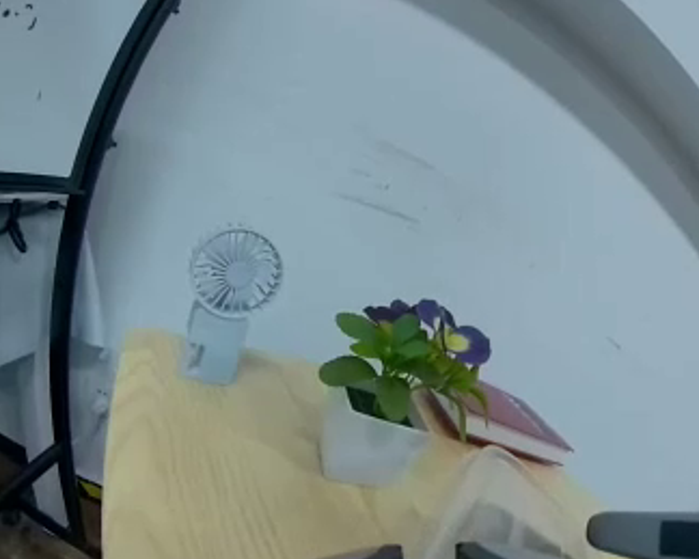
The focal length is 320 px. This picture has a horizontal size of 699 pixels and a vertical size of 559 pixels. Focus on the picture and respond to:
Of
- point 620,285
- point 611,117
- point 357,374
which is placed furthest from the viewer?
point 620,285

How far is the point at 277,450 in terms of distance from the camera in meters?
0.217

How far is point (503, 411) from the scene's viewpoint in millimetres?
398

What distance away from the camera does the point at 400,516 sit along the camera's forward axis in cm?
19.1

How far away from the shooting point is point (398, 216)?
58.6 cm

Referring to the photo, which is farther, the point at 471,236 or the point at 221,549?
the point at 471,236

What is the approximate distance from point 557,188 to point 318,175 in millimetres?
445

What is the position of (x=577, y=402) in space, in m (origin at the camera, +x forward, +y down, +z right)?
(0.621, 0.274, 0.549)

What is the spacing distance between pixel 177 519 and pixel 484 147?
0.653 meters

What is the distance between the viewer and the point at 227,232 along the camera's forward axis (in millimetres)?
242

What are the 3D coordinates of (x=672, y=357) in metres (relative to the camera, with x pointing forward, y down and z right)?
(0.599, 0.151, 0.863)

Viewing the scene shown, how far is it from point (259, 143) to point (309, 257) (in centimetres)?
21.5

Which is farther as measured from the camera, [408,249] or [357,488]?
[408,249]

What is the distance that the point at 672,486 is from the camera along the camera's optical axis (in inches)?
25.70

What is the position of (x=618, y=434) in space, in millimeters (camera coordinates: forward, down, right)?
(631, 393, 741)

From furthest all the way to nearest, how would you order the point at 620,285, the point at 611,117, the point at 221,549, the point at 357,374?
the point at 620,285 → the point at 611,117 → the point at 357,374 → the point at 221,549

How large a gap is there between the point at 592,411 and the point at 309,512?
2.627 feet

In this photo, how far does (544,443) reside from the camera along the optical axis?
1.200 feet

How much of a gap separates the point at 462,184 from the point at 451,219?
0.066 m

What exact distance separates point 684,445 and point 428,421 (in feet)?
3.661

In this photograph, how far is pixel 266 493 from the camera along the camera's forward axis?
0.573ft

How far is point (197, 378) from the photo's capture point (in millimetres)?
260

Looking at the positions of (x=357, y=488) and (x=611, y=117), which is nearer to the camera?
(x=357, y=488)
